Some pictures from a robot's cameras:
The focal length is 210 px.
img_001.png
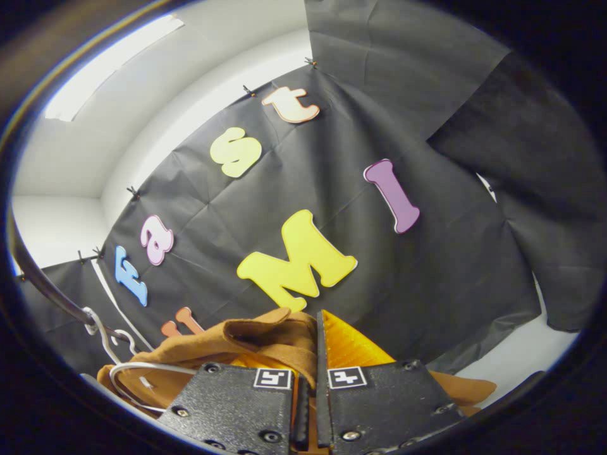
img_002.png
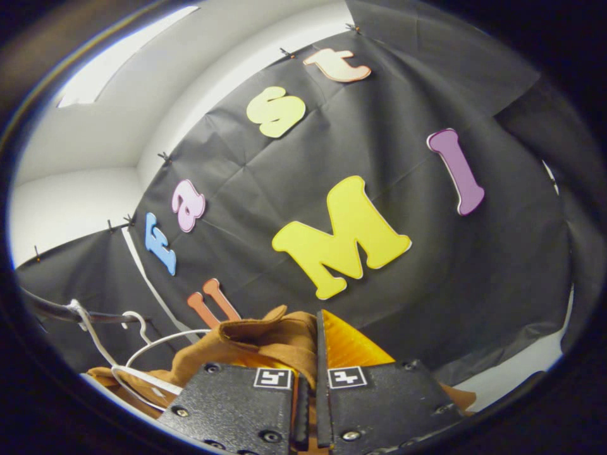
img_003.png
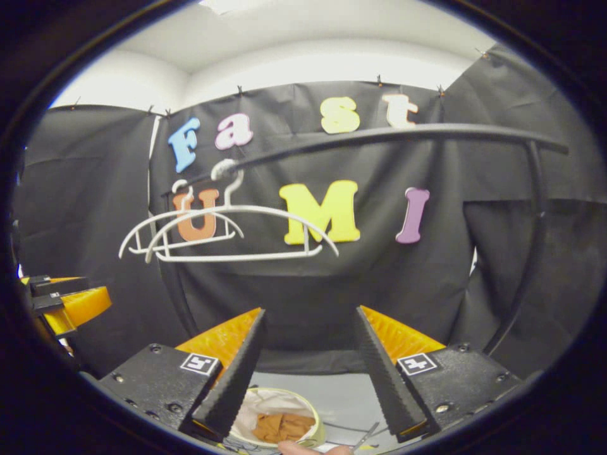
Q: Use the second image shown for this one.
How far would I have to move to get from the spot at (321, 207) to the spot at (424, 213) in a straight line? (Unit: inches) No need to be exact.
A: Approximately 12 inches
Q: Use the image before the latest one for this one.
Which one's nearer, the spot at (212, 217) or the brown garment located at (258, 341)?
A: The brown garment located at (258, 341)
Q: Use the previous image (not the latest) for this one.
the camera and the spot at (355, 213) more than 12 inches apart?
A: Yes
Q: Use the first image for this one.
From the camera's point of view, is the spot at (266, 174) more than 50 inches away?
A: No
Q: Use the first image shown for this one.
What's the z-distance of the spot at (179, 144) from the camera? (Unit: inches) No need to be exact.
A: Approximately 32 inches
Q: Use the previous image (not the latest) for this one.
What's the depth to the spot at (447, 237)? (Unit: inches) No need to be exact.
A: Approximately 20 inches
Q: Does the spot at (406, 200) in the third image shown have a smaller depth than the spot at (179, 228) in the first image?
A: No
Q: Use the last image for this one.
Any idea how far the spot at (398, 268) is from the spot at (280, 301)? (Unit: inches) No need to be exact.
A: Approximately 26 inches
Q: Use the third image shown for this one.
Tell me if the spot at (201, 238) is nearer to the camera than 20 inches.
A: No
